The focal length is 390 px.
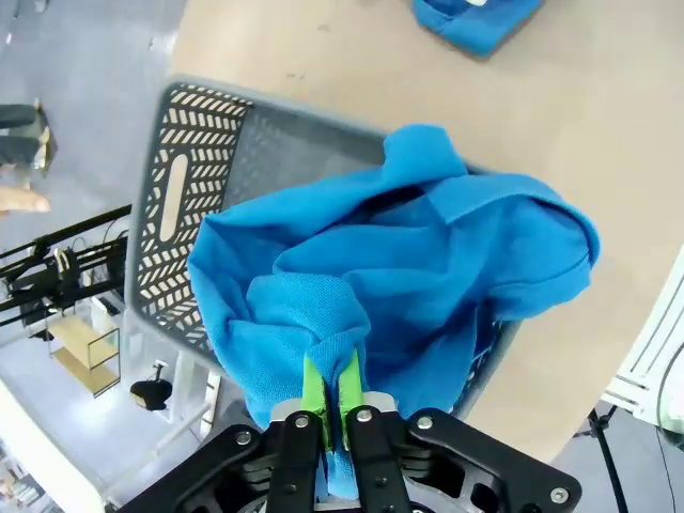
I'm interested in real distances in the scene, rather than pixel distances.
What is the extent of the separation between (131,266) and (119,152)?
63.85 inches

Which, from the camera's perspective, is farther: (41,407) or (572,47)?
(41,407)

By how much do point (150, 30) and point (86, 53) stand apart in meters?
0.526

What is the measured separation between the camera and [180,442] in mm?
2014

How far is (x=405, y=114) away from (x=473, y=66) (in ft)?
0.255

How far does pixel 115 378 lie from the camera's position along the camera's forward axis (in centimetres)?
172.0

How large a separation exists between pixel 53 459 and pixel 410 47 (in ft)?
4.640

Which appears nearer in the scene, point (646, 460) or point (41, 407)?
point (646, 460)

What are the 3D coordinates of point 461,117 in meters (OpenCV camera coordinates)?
(0.105, -0.125, 0.315)

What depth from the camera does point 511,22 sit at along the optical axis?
24.6 cm

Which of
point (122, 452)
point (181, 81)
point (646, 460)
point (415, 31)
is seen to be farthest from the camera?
point (122, 452)

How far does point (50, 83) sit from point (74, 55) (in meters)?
0.288

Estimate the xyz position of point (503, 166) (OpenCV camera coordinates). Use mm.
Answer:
(143, -82, 315)

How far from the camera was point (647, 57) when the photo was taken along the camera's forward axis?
0.785ft

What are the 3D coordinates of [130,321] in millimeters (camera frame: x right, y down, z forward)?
(-1010, 299, 1641)

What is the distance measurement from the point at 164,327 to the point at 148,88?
1.555m

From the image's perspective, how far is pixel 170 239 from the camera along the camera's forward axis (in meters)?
0.350

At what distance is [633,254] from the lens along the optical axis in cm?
29.2

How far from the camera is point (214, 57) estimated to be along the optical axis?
37.3 cm

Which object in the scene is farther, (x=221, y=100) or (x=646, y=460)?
(x=646, y=460)

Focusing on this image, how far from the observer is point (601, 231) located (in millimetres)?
299

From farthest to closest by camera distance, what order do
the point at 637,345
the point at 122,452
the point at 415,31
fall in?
the point at 122,452 > the point at 637,345 > the point at 415,31

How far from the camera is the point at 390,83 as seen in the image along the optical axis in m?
0.327
